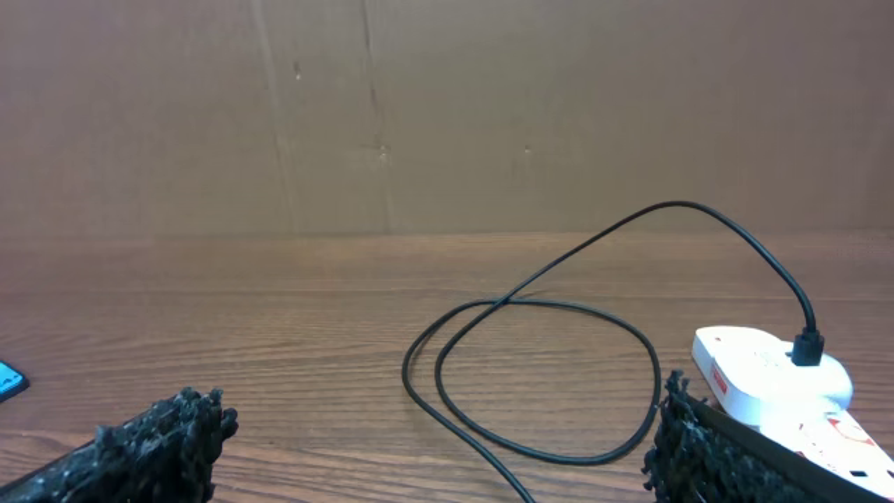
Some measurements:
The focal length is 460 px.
**How far is it, along the gripper's heading, from the fingertips to the white adapter, in millimeters?**
134

**Should the TCP slide left or right to align with the white adapter?**
right

